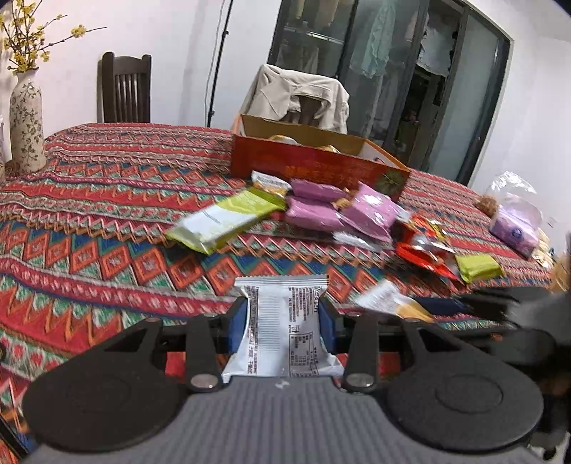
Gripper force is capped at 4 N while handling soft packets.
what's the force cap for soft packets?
The force cap is 4 N.

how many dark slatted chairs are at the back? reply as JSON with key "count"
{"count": 1}

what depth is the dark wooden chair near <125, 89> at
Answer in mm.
~761 millimetres.

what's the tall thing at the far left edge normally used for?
It's a vase, normally used for holding flowers.

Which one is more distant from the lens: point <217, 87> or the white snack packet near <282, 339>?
Point <217, 87>.

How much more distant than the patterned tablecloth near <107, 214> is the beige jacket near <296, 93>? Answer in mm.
~933 millimetres.

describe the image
A black gripper is over a white packet on a patterned cloth, with purple, green and red packets further back, a brown wooden box with a pale garment draped on it, and a chair and vase behind.

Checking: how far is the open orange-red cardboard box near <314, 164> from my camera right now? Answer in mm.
~421 millimetres.

